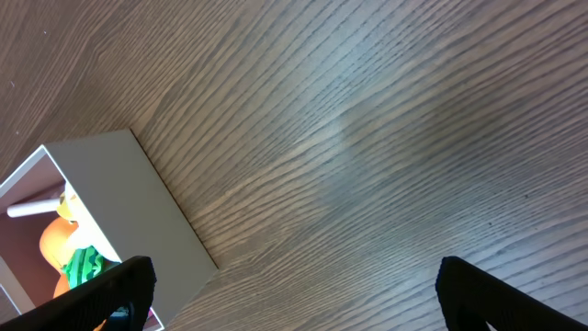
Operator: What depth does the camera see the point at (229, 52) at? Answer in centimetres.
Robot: 27.4 centimeters
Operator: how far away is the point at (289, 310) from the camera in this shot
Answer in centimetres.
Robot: 32.8 centimeters
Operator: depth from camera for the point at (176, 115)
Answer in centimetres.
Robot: 30.9 centimeters
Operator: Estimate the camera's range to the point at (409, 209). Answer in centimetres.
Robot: 26.0 centimeters
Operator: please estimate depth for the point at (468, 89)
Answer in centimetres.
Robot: 22.4 centimeters
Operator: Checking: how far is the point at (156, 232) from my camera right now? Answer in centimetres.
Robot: 29.5 centimeters
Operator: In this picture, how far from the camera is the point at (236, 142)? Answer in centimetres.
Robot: 29.5 centimeters
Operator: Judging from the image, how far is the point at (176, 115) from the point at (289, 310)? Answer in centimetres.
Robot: 24.3 centimeters
